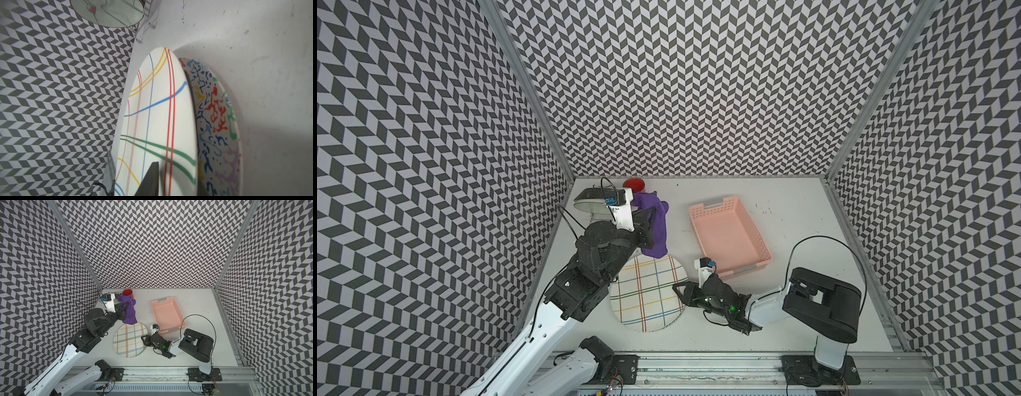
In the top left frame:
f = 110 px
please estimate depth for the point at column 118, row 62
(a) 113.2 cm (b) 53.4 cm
b
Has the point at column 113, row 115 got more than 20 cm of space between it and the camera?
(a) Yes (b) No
a
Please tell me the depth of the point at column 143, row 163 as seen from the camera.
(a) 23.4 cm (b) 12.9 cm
b
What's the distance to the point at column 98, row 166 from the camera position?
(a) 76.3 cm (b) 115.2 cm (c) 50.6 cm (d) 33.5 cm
c
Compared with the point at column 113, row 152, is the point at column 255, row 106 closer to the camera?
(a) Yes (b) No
a
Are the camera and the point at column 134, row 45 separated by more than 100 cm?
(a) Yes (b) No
b
